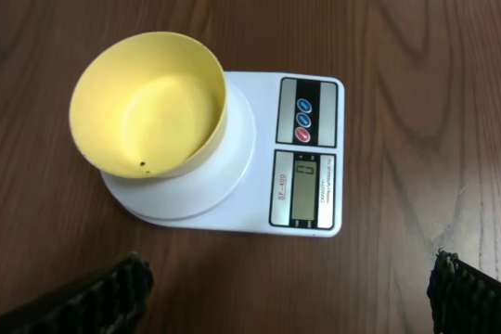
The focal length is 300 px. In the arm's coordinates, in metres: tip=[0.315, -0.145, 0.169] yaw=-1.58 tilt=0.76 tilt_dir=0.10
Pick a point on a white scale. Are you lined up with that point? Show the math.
White scale: at (258, 121)
Spot straight below the gripper: (310, 264)
Offset right in the image ≈ -0.046 m
Offset up in the image ≈ 0.127 m
Image right, in the arm's axes = (cos(yaw), sin(yaw)) = (cos(-1.58), sin(-1.58)) = (-0.009, -1.000)
Image up, in the arm's axes = (-sin(yaw), cos(yaw)) = (1.000, -0.009)
Move = offset right · image right + offset up · image up = -0.046 · (-0.009, -1.000) + 0.127 · (1.000, -0.009) = (0.127, 0.045) m
Target = tip + move = (0.315, -0.145) + (0.127, 0.045) = (0.442, -0.100) m
Distance to move = √(0.127² + 0.045²) = 0.135 m
Lined up (within 0.02 m)? 0.135 ≥ 0.02, so no
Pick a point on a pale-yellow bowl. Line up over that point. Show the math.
Pale-yellow bowl: at (146, 102)
Spot straight below the gripper: (310, 264)
Offset right in the image ≈ -0.143 m
Offset up in the image ≈ 0.135 m
Image right, in the arm's axes = (cos(yaw), sin(yaw)) = (cos(-1.58), sin(-1.58)) = (-0.009, -1.000)
Image up, in the arm's axes = (-sin(yaw), cos(yaw)) = (1.000, -0.009)
Move = offset right · image right + offset up · image up = -0.143 · (-0.009, -1.000) + 0.135 · (1.000, -0.009) = (0.136, 0.142) m
Target = tip + move = (0.315, -0.145) + (0.136, 0.142) = (0.451, -0.003) m
Distance to move = √(0.136² + 0.142²) = 0.197 m
Lined up to begin with (within 0.02 m)? 0.197 ≥ 0.02, so no
